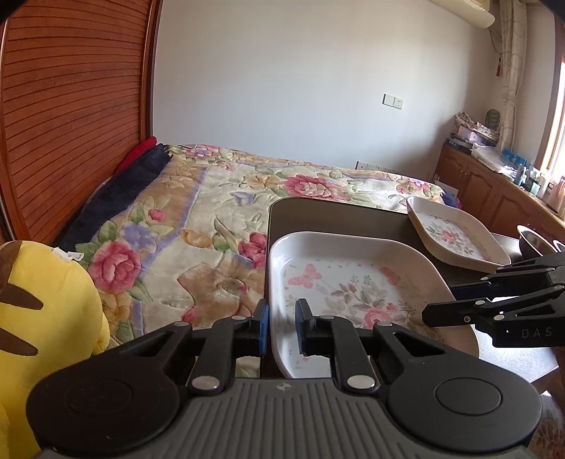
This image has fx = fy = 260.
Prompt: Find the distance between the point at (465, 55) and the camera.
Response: Around 1418 mm.

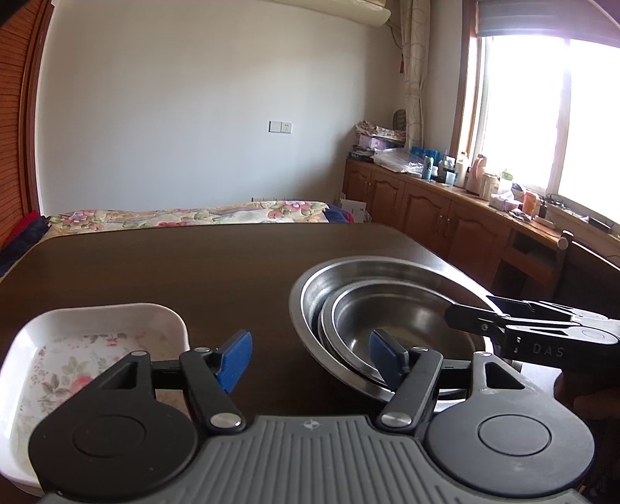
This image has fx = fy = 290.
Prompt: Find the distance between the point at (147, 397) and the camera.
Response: Around 63 mm.

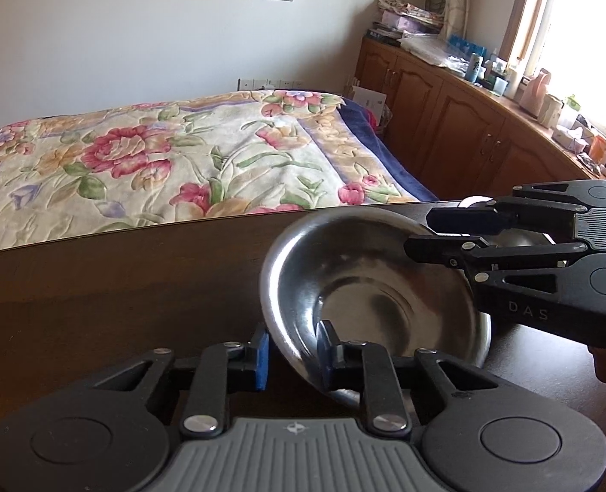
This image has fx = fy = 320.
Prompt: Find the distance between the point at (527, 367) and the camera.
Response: Around 193 mm.

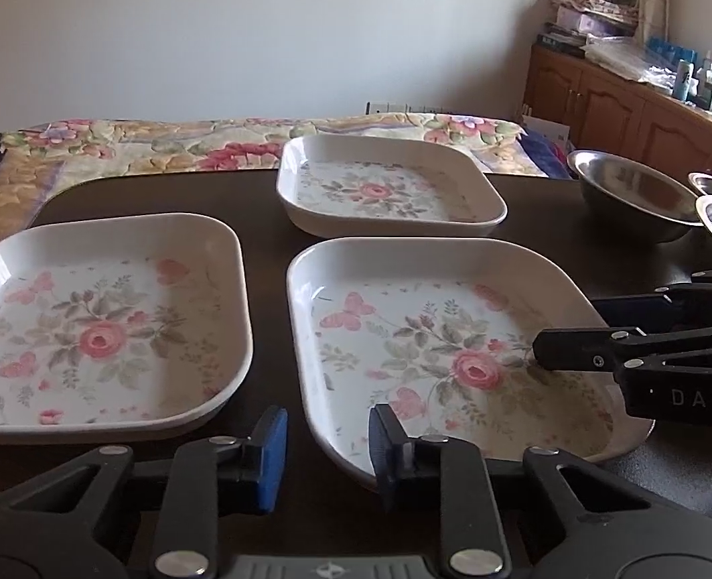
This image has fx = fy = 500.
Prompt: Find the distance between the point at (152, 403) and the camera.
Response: Around 185 mm.

